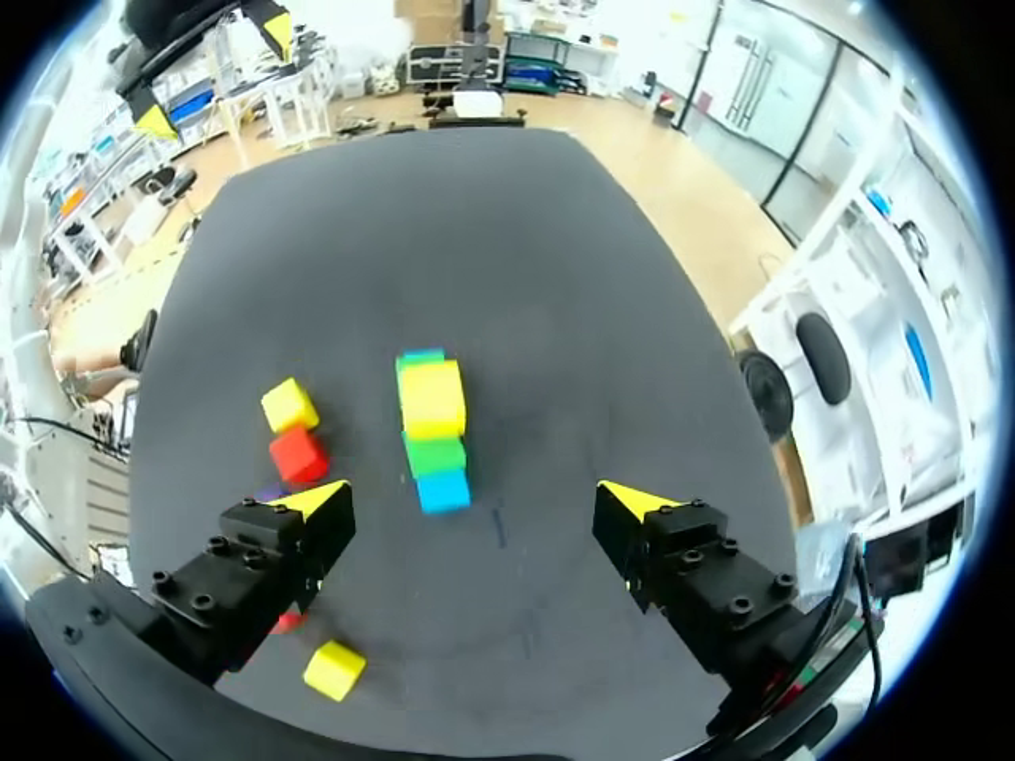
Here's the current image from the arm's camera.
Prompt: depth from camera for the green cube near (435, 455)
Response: Approximately 18 centimetres

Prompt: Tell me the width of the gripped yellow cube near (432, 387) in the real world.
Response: Approximately 3 centimetres

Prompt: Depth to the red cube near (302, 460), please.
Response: Approximately 20 centimetres

